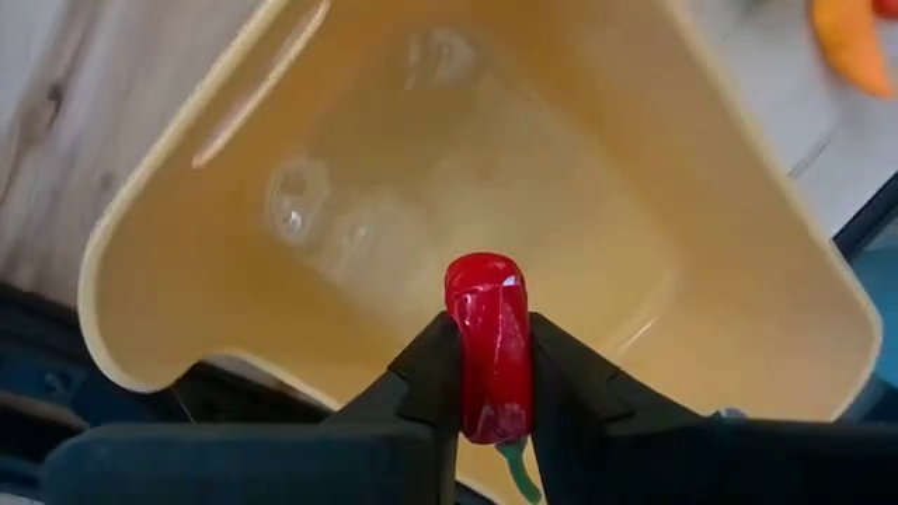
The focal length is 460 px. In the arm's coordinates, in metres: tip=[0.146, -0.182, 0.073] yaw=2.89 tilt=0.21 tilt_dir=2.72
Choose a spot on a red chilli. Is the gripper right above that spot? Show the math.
Red chilli: at (486, 323)
Spot straight below the gripper: (435, 227)
Error right in the image ≈ -0.006 m, after correcting for the viewing angle (in raw pixels, the point is right of the landing spot)
Error up in the image ≈ 0.013 m, after correcting for the viewing angle (in raw pixels, the point is below the landing spot)
Image right, in the arm's axes = (cos(yaw), sin(yaw)) = (cos(2.89), sin(2.89)) = (-0.969, 0.249)
Image up, in the arm's axes = (-sin(yaw), cos(yaw)) = (-0.249, -0.969)
Move = error right · image right + error up · image up = -0.006 · (-0.969, 0.249) + 0.013 · (-0.249, -0.969) = (0.003, -0.014) m
New position = tip + move = (0.146, -0.182) + (0.003, -0.014) = (0.149, -0.196) m
Length of the move = √(0.003² + (-0.014)²) = 0.014 m
Lined up (within 0.02 m)? 0.014 < 0.02, so yes
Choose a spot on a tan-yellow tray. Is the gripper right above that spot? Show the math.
Tan-yellow tray: at (184, 293)
Spot straight below the gripper: (435, 227)
Error right in the image ≈ -0.081 m
Error up in the image ≈ 0.000 m
Image right, in the arm's axes = (cos(yaw), sin(yaw)) = (cos(2.89), sin(2.89)) = (-0.969, 0.249)
Image up, in the arm's axes = (-sin(yaw), cos(yaw)) = (-0.249, -0.969)
Move = error right · image right + error up · image up = -0.081 · (-0.969, 0.249) + 0.000 · (-0.249, -0.969) = (0.078, -0.020) m
New position = tip + move = (0.146, -0.182) + (0.078, -0.020) = (0.224, -0.202) m
Length of the move = √(0.078² + (-0.020)²) = 0.081 m
Lined up (within 0.02 m)? 0.081 ≥ 0.02, so no
